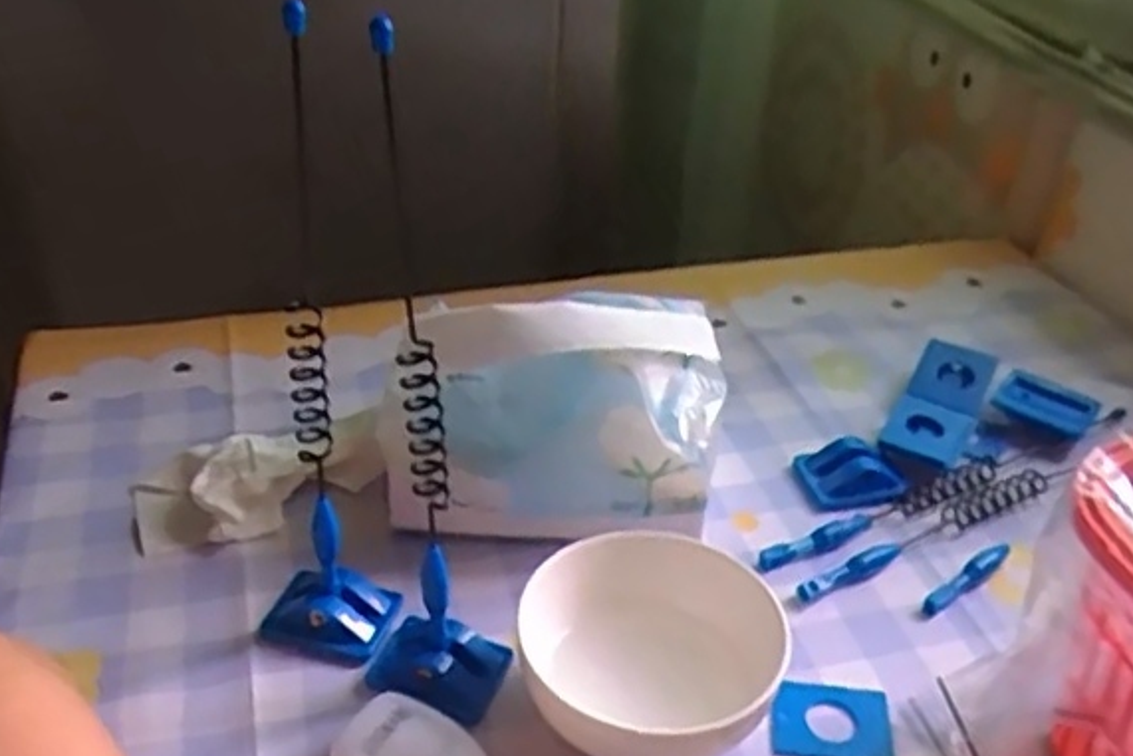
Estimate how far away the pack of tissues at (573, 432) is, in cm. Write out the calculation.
Edges: (379, 412), (720, 412)
Actual span ≈ 13.7 cm
Apparent span = 720 − 379 = 341 px
Focal length ≈ 1130 px
Depth = focal length × actual span ÷ apparent span = 1130 × 13.7 ÷ 341 = 45.4 cm
